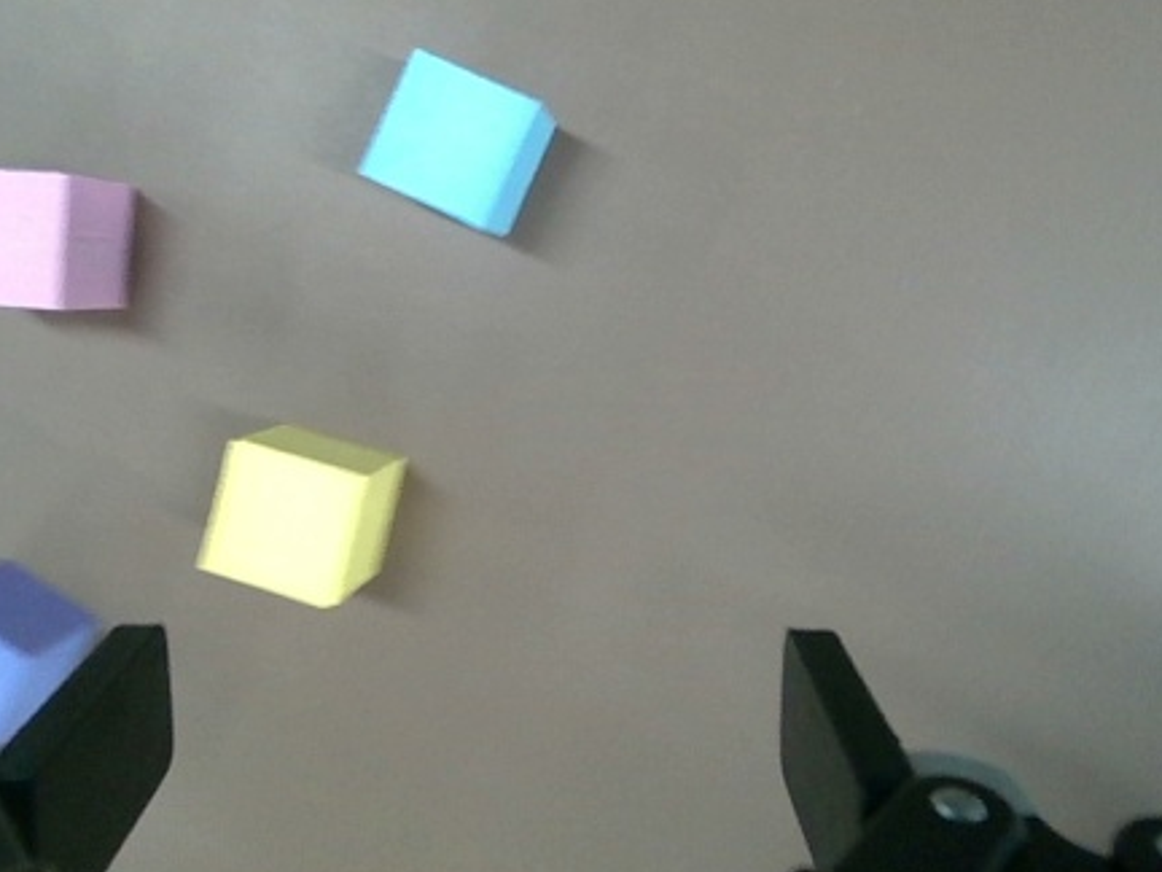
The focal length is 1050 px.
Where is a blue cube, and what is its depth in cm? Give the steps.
Pixel: (458, 146)
Edges: (432, 205), (489, 80)
Size in pixels = √((489 - 432)² + (205 - 80)²) = 137 px
Physical size ≈ 5.9 cm
Depth = focal length × physical size / size in pixels = 1050 × 5.9 / 137 = 45.2 cm
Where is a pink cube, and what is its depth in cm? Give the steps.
Pixel: (33, 240)
Edges: (30, 309), (39, 174)
Size in pixels = √((39 - 30)² + (309 - 174)²) = 135 px
Physical size ≈ 6.1 cm
Depth = focal length × physical size / size in pixels = 1050 × 6.1 / 135 = 47.4 cm
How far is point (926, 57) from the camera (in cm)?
47.8
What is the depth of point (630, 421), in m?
0.495
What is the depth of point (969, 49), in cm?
47.6
